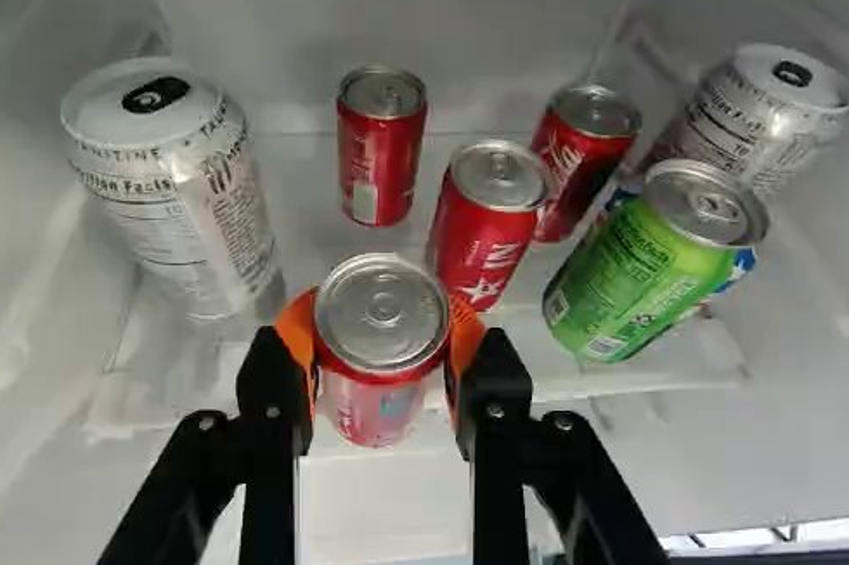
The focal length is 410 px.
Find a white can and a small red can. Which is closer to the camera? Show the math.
White can: pixel (163, 153), depth ~ 14.2 cm
Small red can: pixel (586, 132), depth ~ 24.5 cm
Compare the depths: 14.2 < 24.5
Closer: white can
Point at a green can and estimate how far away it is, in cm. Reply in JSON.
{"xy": [667, 248], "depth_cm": 18.0}
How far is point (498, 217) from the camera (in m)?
0.203
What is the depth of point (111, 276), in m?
0.239
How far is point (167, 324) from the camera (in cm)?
26.5
